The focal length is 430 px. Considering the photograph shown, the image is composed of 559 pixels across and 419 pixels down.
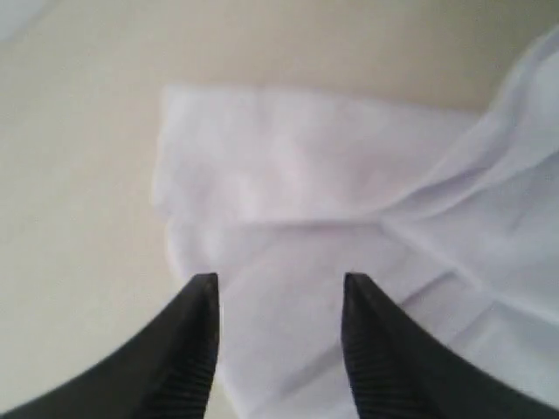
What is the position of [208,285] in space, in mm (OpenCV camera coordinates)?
(-17, 23, 106)

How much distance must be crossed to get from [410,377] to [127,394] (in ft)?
0.144

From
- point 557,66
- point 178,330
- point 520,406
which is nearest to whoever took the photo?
point 520,406

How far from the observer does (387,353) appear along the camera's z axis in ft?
0.259

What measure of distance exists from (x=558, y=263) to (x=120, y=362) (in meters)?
0.131

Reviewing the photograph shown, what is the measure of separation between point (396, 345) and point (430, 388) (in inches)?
0.56

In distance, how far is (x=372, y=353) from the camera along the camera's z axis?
0.291 feet

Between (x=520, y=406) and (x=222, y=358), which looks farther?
(x=222, y=358)

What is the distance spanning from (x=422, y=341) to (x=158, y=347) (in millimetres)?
49

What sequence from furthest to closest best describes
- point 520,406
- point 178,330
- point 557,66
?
1. point 557,66
2. point 178,330
3. point 520,406

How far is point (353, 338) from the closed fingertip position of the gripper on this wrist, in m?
0.023

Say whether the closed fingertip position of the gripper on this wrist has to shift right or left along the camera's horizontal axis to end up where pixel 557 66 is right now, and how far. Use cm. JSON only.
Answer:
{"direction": "right", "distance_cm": 9.1}

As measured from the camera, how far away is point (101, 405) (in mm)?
61

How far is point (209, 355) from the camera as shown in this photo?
4.15 inches

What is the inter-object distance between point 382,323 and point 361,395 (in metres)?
0.023

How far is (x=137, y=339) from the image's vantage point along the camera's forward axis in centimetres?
8.2

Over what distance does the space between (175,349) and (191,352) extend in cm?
1.1

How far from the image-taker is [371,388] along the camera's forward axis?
3.54 inches

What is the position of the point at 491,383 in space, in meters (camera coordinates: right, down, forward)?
(0.034, 0.031, 0.069)

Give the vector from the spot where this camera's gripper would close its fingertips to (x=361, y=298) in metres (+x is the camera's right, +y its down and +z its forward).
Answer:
(0.018, -0.007, -0.020)

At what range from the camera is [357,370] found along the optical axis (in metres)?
0.101

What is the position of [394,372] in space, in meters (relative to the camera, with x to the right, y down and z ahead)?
(0.020, 0.031, 0.074)

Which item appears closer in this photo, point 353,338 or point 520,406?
point 520,406

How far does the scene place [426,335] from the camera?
0.279ft

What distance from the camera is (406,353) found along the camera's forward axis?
78 mm

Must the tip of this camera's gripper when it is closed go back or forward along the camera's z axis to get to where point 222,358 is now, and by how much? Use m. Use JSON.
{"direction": "forward", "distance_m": 0.045}
